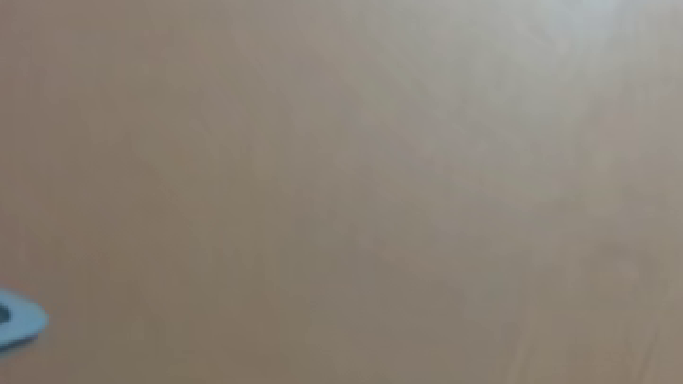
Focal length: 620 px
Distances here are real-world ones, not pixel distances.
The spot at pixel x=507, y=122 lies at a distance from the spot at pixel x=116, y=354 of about 45 centimeters.
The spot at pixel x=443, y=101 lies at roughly 62 centimeters from the camera.
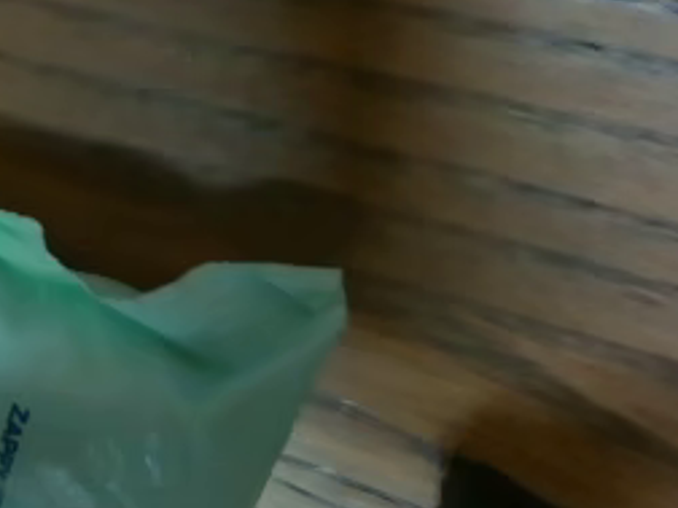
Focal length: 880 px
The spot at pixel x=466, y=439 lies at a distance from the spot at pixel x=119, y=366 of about 4 centimeters.
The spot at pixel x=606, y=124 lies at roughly 9 centimeters from the camera.
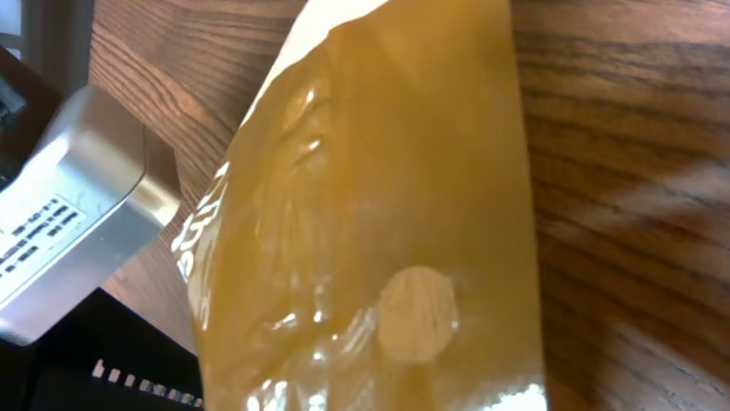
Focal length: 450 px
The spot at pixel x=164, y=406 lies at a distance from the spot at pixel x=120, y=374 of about 2 centimeters.
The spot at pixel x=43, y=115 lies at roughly 9 centimeters from the camera.
